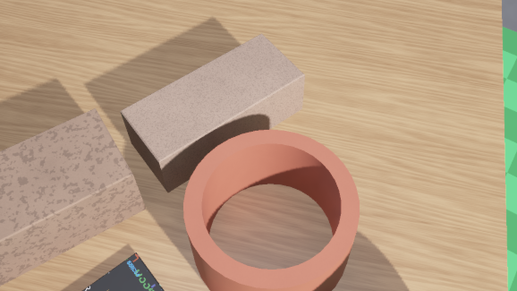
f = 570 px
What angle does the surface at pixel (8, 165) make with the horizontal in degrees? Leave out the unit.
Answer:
0
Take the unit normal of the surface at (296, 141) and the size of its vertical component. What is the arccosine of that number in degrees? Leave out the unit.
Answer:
0
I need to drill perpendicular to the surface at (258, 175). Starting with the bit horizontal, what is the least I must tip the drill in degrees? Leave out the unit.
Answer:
0
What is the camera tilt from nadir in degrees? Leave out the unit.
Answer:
33
